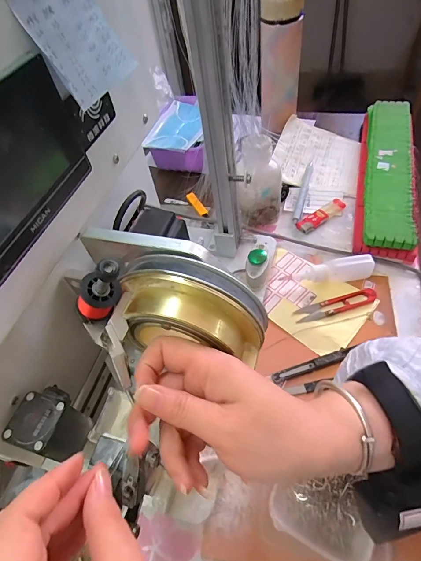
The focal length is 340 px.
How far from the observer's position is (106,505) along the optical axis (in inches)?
6.86

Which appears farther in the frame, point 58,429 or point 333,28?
point 333,28

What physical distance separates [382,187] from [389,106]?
0.654ft

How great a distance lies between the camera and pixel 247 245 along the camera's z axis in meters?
0.48

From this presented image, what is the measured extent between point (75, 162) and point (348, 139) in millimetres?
523

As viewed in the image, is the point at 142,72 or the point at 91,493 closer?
the point at 91,493

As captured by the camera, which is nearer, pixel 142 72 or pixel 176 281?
pixel 176 281

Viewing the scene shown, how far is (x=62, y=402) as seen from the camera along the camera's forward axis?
0.28 meters

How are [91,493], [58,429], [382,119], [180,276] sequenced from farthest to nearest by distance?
[382,119] → [58,429] → [180,276] → [91,493]

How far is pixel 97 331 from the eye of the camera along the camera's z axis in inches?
10.20

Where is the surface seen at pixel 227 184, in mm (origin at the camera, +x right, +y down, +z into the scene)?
(20, -108, 386)

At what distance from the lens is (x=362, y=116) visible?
64.3 centimetres

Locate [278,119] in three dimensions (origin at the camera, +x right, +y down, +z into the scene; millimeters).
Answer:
(124, -296, 625)

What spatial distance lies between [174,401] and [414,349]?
0.17 metres

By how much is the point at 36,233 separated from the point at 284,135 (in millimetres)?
487

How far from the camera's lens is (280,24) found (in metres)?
0.49

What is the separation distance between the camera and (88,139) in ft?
0.89

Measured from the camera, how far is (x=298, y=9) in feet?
1.55

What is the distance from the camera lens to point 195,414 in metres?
0.20

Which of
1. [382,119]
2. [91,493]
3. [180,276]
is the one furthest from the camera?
[382,119]

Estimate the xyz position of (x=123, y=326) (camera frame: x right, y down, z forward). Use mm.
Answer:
(-62, 32, 240)

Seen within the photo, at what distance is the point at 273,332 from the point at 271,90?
0.42 metres

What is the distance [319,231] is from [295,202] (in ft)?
0.24
